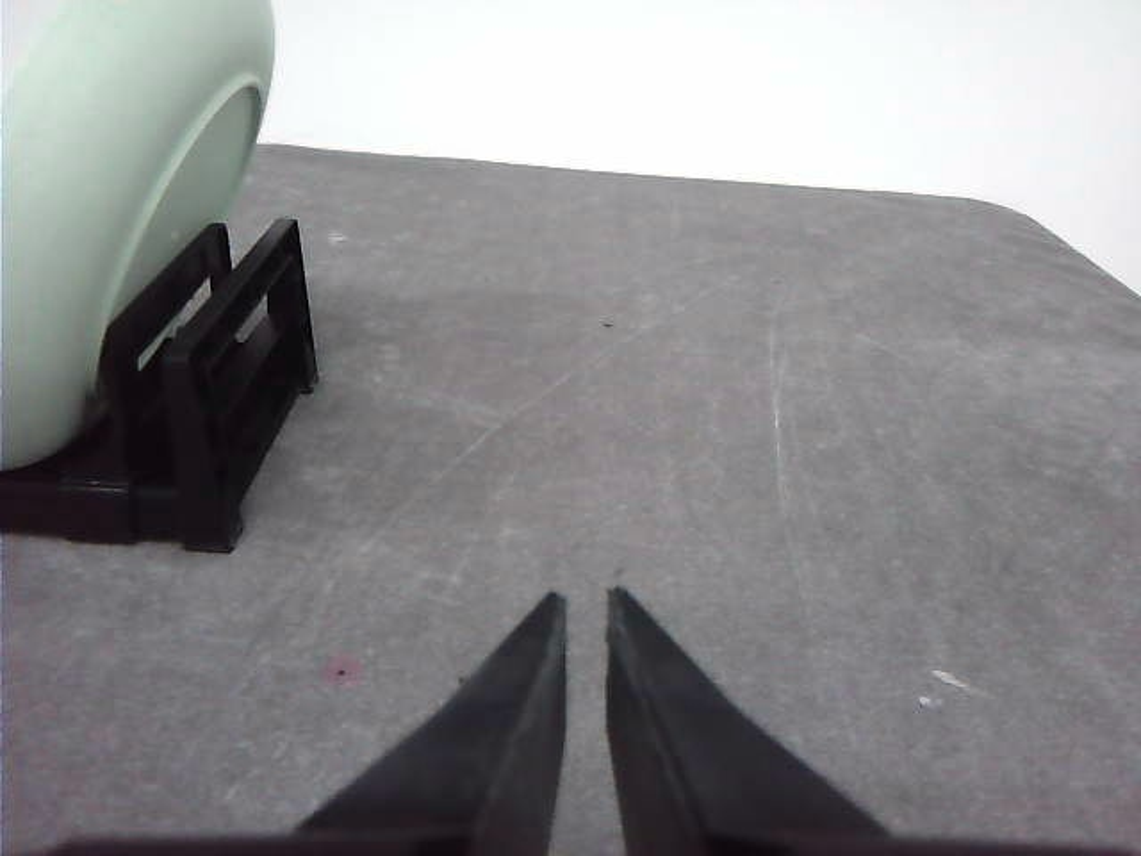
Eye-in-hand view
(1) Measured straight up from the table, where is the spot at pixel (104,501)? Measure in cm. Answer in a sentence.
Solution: It's 1.8 centimetres up.
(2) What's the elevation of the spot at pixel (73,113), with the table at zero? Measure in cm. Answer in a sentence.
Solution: It's 14.8 centimetres up.
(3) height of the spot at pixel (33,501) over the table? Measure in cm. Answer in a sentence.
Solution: It's 1.6 centimetres up.
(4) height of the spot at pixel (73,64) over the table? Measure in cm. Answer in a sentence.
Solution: Its height is 15.8 centimetres.
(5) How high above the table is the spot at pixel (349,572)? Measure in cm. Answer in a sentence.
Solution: It's 0.0 centimetres up.
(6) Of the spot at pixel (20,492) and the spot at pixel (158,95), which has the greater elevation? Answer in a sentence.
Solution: The spot at pixel (158,95) is higher.
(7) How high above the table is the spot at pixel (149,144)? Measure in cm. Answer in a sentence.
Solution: Its height is 13.7 centimetres.
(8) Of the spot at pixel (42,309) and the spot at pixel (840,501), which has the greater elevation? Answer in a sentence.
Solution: It's the spot at pixel (42,309).
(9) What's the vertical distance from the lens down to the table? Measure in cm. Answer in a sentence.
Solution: The camera is at 20.4 centimetres.
